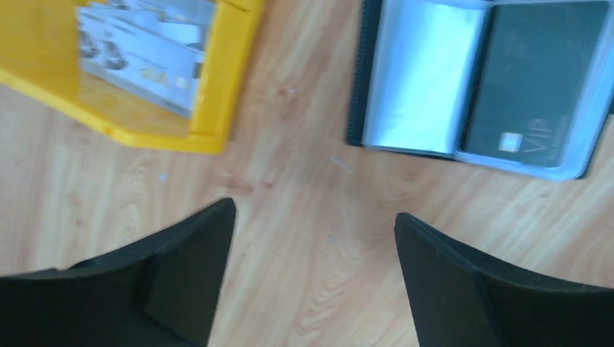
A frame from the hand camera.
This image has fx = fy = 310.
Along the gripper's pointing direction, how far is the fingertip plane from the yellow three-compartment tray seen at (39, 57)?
approx. 5.7 in
